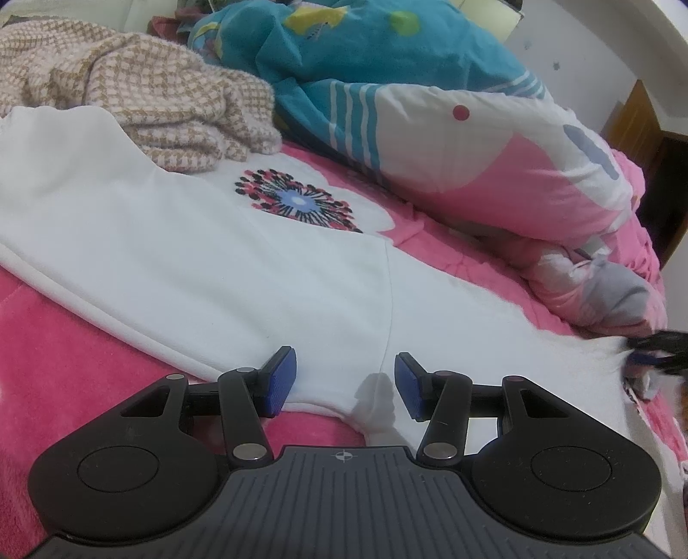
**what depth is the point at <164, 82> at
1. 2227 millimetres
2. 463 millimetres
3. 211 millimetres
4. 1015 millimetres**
3

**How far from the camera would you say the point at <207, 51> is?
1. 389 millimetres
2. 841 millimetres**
1

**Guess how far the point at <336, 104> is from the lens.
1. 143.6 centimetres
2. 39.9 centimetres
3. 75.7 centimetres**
2

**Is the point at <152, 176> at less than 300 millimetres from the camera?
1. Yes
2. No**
1

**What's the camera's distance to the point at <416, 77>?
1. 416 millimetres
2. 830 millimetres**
1

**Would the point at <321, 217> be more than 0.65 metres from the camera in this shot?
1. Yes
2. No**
2

